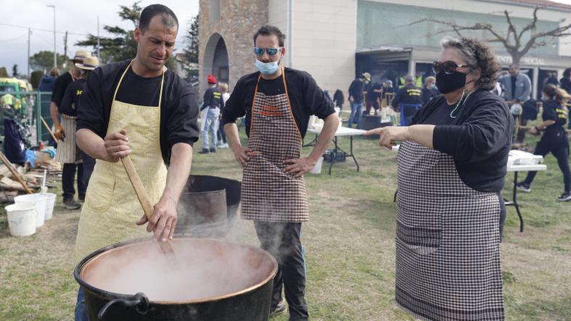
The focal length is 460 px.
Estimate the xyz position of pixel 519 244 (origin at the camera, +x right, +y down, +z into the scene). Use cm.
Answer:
(262, 94, 513)

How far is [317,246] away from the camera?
15.8 ft

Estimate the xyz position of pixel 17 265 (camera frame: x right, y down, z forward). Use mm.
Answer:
(-2438, 952, 4154)

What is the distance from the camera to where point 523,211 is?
6.52 metres

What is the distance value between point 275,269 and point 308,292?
1.96m

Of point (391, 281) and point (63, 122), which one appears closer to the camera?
point (391, 281)

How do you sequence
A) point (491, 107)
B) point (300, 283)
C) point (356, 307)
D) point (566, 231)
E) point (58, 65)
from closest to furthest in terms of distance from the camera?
point (491, 107)
point (300, 283)
point (356, 307)
point (566, 231)
point (58, 65)

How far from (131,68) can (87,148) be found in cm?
46

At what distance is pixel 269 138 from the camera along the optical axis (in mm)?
3019

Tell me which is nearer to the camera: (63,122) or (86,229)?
(86,229)

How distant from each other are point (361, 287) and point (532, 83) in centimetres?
2383

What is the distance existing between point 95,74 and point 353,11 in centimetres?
2172

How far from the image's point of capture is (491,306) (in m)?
2.17

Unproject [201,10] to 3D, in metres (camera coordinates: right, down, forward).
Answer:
(-5.08, -9.03, 27.46)

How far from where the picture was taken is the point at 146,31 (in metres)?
2.05

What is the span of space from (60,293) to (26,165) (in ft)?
16.4

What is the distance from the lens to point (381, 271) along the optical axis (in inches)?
165

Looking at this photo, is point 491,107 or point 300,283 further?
point 300,283

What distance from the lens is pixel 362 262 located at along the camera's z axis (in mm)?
4397

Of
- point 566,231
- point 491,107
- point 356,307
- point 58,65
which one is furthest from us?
point 58,65

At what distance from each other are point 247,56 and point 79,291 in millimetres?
21520

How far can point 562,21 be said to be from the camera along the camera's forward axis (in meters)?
27.7

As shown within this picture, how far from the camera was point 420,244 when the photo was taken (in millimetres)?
2265
